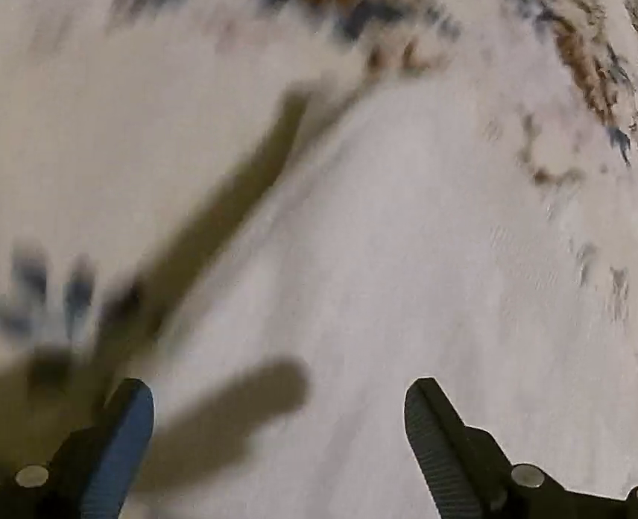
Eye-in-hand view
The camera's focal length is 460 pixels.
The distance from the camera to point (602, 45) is 0.52 m.
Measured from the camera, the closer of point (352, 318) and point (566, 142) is point (352, 318).
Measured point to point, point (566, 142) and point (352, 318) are 0.29 m apart.
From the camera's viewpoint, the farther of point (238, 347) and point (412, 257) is point (412, 257).
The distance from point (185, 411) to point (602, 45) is 0.70 m.
